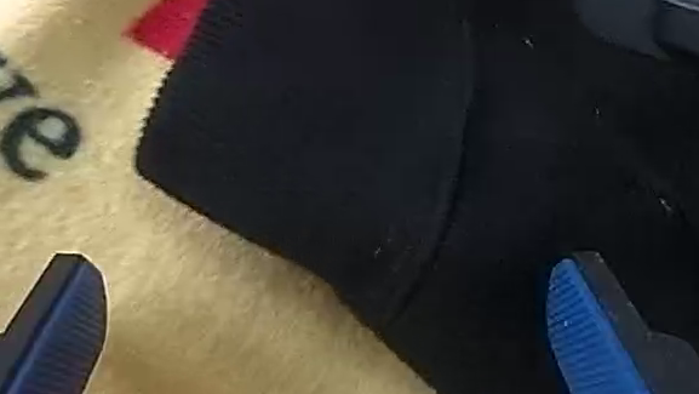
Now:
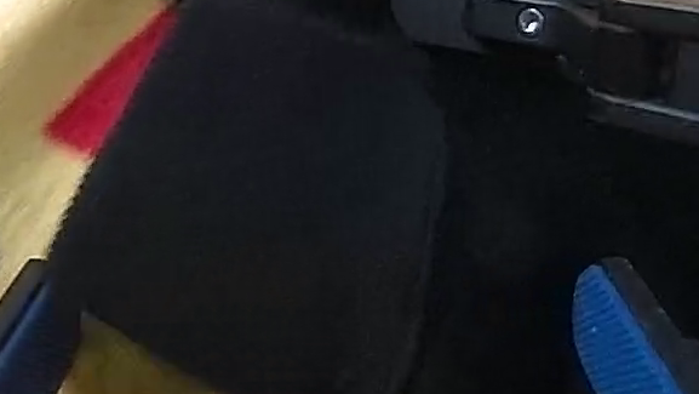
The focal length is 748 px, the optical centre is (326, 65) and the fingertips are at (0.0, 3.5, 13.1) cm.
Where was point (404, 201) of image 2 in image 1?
[444, 94]
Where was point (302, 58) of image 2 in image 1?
out of view
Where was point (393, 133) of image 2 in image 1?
[434, 40]
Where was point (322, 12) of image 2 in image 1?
out of view
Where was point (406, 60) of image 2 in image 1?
out of view
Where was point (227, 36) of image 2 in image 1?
out of view
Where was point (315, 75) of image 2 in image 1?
out of view
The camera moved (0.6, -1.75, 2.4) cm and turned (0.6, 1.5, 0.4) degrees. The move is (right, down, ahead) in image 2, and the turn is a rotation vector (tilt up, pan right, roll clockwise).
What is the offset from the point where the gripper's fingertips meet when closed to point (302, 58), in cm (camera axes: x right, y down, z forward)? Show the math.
In image 1: out of view, so can't triangulate
Depth ≈ 13.6 cm
Right of the camera = (x - centre x) * depth / focal length = (302 - 326) * 13.6 / 748 = -0.4 cm
Down from the camera = (y - centre y) * depth / focal length = (58 - 65) * 13.6 / 748 = -0.1 cm
Offset = (right, down, depth) - fingertips = (-0.4, -0.1, 13.6) - (0.0, 3.5, 13.1) = (-0.4, -3.6, 0.5) cm
Would the fingertips close on that exact spot? no
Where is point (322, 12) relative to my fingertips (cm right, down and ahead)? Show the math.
In image 1: out of view, so can't triangulate
Depth ≈ 14.7 cm
Right of the camera = (x - centre x) * depth / focal length = (322 - 326) * 14.7 / 748 = -0.1 cm
Down from the camera = (y - centre y) * depth / focal length = (12 - 65) * 14.7 / 748 = -1.0 cm
Offset = (right, down, depth) - fingertips = (-0.1, -1.0, 14.7) - (0.0, 3.5, 13.1) = (-0.1, -4.5, 1.6) cm
Would the fingertips close on that exact spot? no
